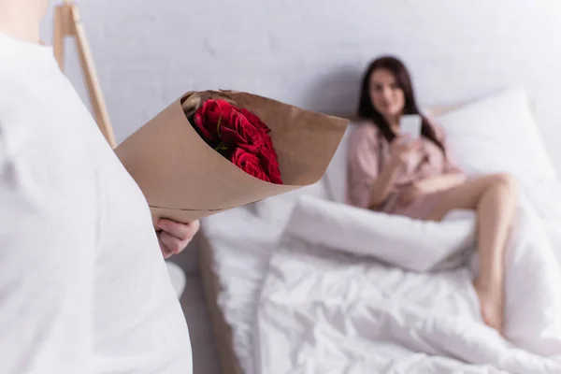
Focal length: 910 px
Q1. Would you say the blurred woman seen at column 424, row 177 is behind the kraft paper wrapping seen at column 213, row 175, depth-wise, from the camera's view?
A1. Yes

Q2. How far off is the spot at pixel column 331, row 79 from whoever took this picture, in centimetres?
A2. Maybe 324.2cm.

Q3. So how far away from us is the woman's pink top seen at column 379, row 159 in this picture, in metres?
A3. 3.212m or so.

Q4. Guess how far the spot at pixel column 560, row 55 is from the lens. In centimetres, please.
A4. 348.9cm from the camera.

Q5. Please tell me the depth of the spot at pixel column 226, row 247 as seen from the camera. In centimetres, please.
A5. It's 284.3cm away.

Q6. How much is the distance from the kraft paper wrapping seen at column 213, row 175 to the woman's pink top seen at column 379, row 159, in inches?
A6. That's roughly 64.2in.

